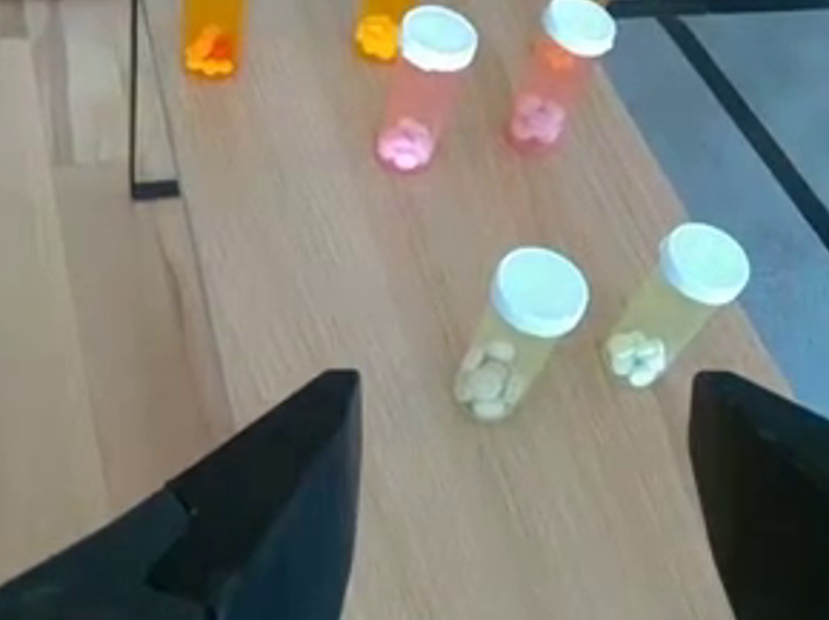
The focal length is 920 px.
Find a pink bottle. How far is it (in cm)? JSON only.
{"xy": [435, 30], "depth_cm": 31.7}
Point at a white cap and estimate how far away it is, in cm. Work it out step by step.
Position in the image: (535, 292)
Opposite edges: (499, 272), (581, 313)
Size in pixels = √((581 − 499)² + (313 − 272)²) = 92 px
Physical size ≈ 2.5 cm
Distance from the camera = focal length × physical size / size in pixels = 920 × 2.5 / 92 = 25.0 cm
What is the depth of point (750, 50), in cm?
228.7
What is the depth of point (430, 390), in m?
0.30
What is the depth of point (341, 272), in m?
0.32
